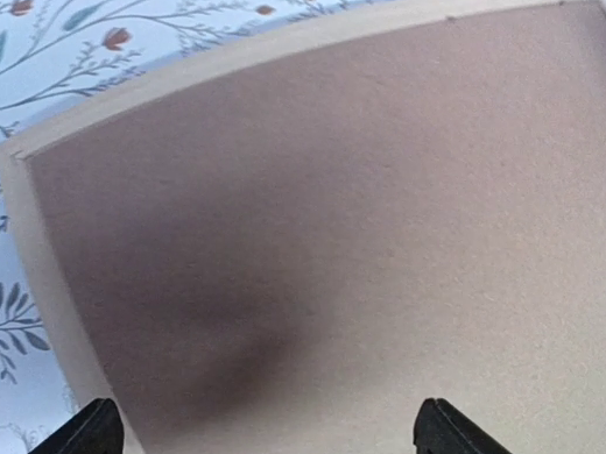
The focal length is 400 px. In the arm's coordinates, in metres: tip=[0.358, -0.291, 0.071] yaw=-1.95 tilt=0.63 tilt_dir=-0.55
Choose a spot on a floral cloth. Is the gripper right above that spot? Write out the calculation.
Floral cloth: at (13, 34)
Going straight down, the gripper lands at: (253, 380)
Offset right in the image ≈ -0.138 m
Offset up in the image ≈ 0.172 m
Image right, in the arm's axes = (cos(yaw), sin(yaw)) = (cos(-1.95), sin(-1.95)) = (-0.370, -0.929)
Image up, in the arm's axes = (-sin(yaw), cos(yaw)) = (0.929, -0.370)
Move = offset right · image right + offset up · image up = -0.138 · (-0.370, -0.929) + 0.172 · (0.929, -0.370) = (0.211, 0.065) m
Goal = tip + move = (0.358, -0.291) + (0.211, 0.065) = (0.569, -0.226) m
Length of the move = √(0.211² + 0.065²) = 0.221 m
Lined up (within 0.02 m)? 0.221 ≥ 0.02, so no
